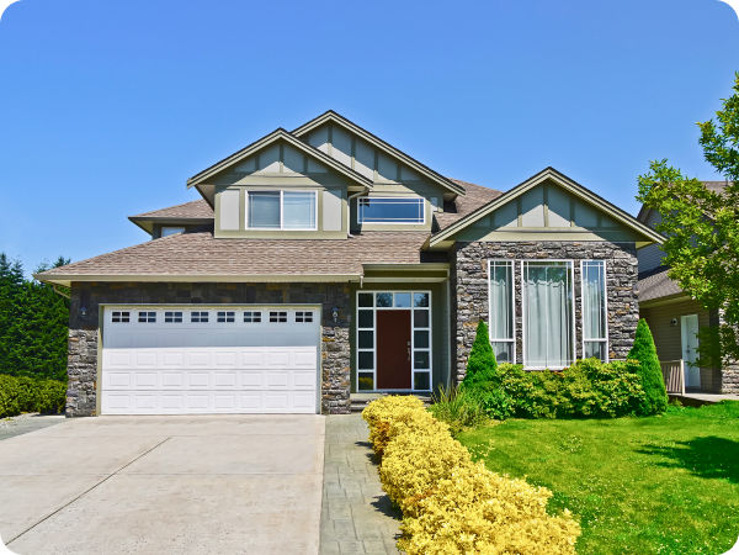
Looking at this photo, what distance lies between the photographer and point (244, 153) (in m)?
15.5

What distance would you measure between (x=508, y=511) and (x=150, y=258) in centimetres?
1221

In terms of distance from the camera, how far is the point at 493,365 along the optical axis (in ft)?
41.7

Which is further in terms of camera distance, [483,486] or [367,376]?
[367,376]

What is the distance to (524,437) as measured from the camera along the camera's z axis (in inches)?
408

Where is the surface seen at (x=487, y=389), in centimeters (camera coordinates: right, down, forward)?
(248, 235, 1256)

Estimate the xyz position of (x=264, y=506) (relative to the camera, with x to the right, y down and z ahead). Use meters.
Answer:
(-1.17, 2.54, 6.61)

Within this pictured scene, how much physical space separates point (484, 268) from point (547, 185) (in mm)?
2471

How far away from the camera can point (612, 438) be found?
33.2 feet

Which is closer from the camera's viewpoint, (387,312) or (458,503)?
(458,503)

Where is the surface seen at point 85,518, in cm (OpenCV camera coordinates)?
(-293, 249, 614)

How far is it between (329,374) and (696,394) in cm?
976

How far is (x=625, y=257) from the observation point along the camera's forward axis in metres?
13.9

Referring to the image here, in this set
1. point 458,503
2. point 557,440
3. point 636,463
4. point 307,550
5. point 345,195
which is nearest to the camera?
point 458,503

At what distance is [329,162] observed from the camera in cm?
1568

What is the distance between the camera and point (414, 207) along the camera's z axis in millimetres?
17438

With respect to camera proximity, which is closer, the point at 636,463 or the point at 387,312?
the point at 636,463

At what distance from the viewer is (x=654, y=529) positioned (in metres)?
5.70

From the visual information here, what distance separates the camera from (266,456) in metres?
9.11

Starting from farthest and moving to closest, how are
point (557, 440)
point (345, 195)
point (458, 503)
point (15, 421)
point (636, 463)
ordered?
point (345, 195)
point (15, 421)
point (557, 440)
point (636, 463)
point (458, 503)

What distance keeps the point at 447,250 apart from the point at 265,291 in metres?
4.68

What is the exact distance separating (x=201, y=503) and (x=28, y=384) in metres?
10.1

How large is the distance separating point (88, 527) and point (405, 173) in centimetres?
1346
